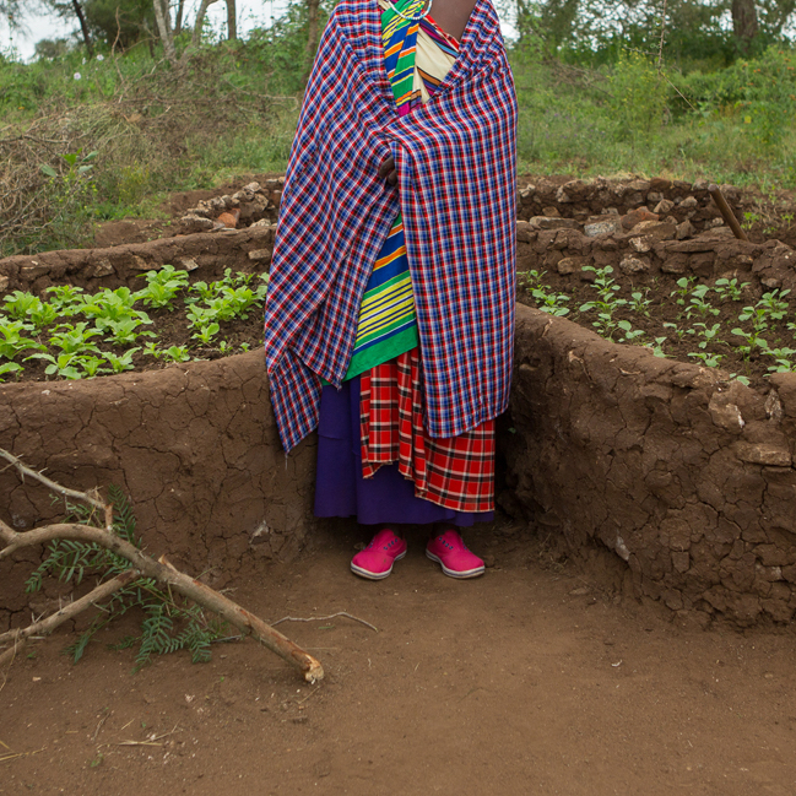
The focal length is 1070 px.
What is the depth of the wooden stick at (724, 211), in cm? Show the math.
Opposite edges: (711, 184), (742, 239)
Physical span ~ 27.0 cm
Span in pixels = sqrt((742 - 711)**2 + (239 - 184)**2) = 63 px
Depth = focal length * physical span / span in pixels = 1070 * 27.0 / 63 = 458.6 cm
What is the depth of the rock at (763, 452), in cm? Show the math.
Opposite edges: (736, 451), (791, 457)
Physical span ~ 12.9 cm
Span in pixels = sqrt((791 - 736)**2 + (457 - 451)**2) = 55 px
Depth = focal length * physical span / span in pixels = 1070 * 12.9 / 55 = 251.0 cm
